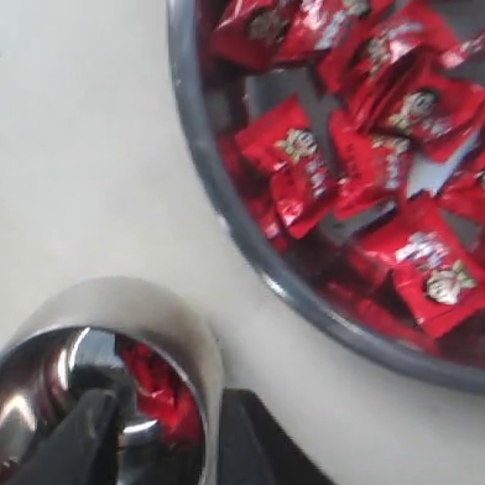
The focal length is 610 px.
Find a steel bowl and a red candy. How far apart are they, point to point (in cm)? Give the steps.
Steel bowl: pixel (218, 95), depth ~ 20.0 cm
Red candy: pixel (441, 283), depth ~ 20.9 cm
Offset in the image plane ~ 9.8 cm
Depth offset = 20.9 - 20.0 = 0.9 cm
Straight-line distance = sqrt(offset in the image plane**2 + depth offset**2) = sqrt(9.8**2 + 0.9**2) = 9.8 cm
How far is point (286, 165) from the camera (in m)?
0.208
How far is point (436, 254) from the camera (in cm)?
20.9
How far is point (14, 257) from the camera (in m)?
0.239
